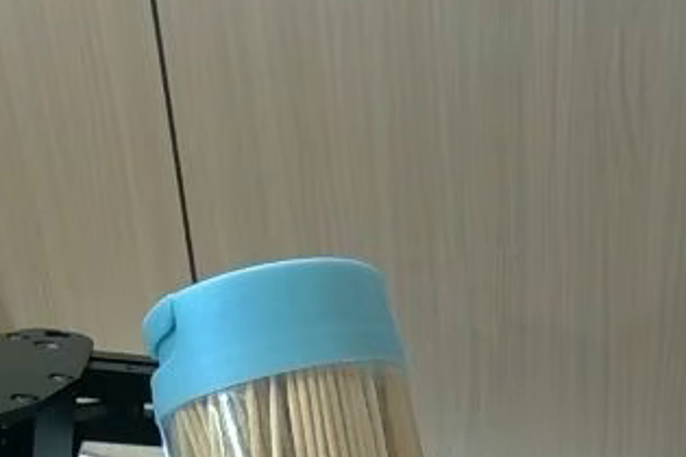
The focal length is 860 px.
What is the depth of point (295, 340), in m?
0.140
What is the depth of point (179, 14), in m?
0.611
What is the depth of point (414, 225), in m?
0.572
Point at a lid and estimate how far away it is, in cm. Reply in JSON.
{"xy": [260, 320], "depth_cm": 14.0}
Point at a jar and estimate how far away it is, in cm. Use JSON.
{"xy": [279, 386], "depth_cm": 13.9}
